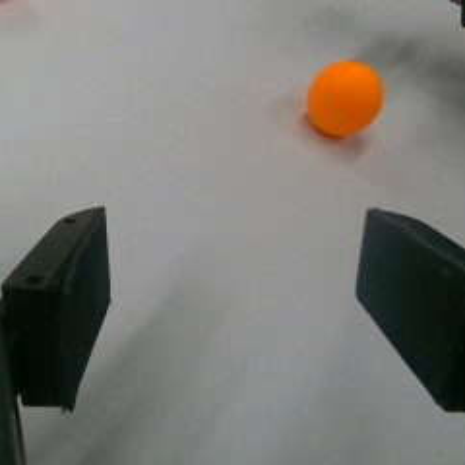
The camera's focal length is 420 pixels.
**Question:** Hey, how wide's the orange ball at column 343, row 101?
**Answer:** approx. 3.7 cm

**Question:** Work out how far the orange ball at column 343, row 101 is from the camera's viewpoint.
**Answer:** approx. 21.8 cm

